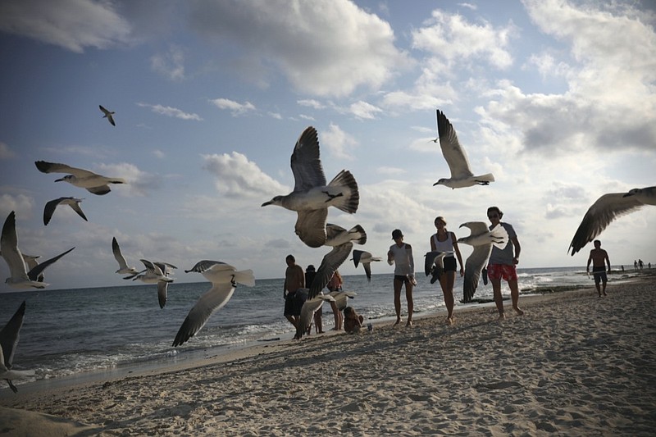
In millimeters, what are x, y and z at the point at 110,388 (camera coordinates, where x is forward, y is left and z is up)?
(7383, 3443, -2685)

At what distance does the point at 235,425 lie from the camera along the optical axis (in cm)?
460

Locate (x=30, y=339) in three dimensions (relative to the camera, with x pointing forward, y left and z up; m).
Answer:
(15.92, 10.14, -4.14)

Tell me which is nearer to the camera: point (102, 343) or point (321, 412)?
point (321, 412)

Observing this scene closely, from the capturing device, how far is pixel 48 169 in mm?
7133

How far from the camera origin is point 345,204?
6637mm

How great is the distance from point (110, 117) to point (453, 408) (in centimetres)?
875

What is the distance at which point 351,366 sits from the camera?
652 centimetres

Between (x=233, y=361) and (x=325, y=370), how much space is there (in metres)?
2.87

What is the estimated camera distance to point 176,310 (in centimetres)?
2800

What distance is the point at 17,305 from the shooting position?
49.4 m

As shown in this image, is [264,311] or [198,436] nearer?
[198,436]

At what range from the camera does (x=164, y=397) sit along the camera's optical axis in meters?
6.06

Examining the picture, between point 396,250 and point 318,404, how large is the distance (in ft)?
14.9

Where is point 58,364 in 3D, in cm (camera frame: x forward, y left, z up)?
(1077, 622, -337)

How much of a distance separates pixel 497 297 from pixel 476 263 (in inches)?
45.9

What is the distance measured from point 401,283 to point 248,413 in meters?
4.82

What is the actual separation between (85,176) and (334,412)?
541cm

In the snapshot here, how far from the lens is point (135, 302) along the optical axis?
38.4 metres

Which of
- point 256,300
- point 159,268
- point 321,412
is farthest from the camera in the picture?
point 256,300

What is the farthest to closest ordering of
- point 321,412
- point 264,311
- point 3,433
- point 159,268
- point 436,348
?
point 264,311, point 159,268, point 436,348, point 321,412, point 3,433

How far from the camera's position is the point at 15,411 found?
4188mm

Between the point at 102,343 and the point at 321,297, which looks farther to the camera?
the point at 102,343
